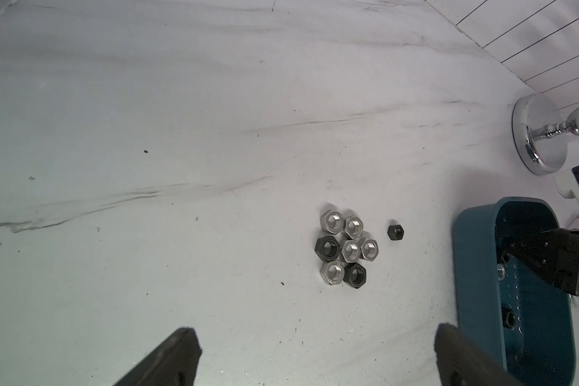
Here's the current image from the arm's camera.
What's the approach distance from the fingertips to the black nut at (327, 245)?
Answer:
About 6.5 inches along the axis.
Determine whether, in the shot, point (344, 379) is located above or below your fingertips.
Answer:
In the shot, point (344, 379) is below the fingertips.
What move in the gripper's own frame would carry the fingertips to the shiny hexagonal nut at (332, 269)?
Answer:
Shift 1.2 inches to the right, 4.3 inches down and 6.0 inches forward.
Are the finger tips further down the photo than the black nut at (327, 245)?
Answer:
Yes.
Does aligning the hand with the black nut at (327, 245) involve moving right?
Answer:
yes
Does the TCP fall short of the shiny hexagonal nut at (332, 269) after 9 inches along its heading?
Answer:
no
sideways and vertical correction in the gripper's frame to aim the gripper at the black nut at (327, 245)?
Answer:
In the end effector's frame, pointing the fingers straight at the black nut at (327, 245) calls for a shift of 1.0 inches to the right and 3.5 inches down.
